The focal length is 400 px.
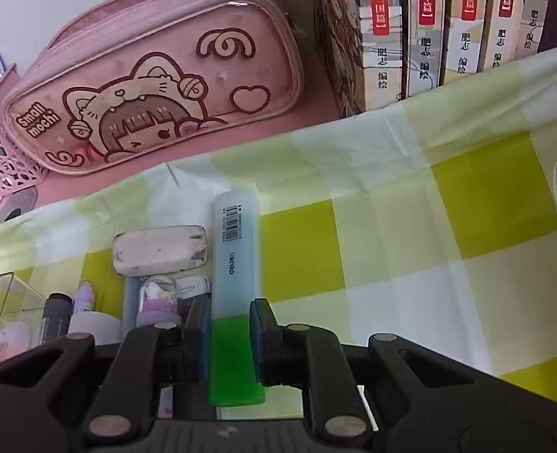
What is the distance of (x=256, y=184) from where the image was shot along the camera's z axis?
0.222 m

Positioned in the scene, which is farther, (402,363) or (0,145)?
(0,145)

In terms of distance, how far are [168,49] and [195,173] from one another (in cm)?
7.7

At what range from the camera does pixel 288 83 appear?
24.6 cm

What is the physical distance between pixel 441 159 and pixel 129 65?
0.606 feet

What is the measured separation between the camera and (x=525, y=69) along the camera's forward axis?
0.134 m

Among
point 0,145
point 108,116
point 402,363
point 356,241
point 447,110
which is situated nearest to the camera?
point 402,363

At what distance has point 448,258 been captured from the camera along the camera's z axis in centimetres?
17.0

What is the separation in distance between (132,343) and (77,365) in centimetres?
1.5

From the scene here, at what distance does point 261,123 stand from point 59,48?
0.480ft

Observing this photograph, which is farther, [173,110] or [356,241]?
[173,110]

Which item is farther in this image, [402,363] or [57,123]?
[57,123]

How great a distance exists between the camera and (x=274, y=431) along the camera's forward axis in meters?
0.057

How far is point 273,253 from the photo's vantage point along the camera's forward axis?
0.665ft

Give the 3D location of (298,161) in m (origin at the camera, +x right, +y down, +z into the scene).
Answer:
(0.010, -0.032, 0.200)

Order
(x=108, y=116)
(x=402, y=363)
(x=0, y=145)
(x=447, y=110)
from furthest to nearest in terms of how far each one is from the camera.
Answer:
(x=0, y=145), (x=108, y=116), (x=447, y=110), (x=402, y=363)

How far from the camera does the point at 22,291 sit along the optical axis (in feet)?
0.797

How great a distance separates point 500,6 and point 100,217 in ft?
0.839

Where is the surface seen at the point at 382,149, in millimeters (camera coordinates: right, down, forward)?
(48, -34, 176)

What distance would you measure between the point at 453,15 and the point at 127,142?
0.223m

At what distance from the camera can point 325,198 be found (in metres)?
0.212

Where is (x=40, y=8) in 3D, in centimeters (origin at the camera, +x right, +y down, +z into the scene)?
(-19.3, -18.2, 25.3)

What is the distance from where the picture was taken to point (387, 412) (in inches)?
2.98
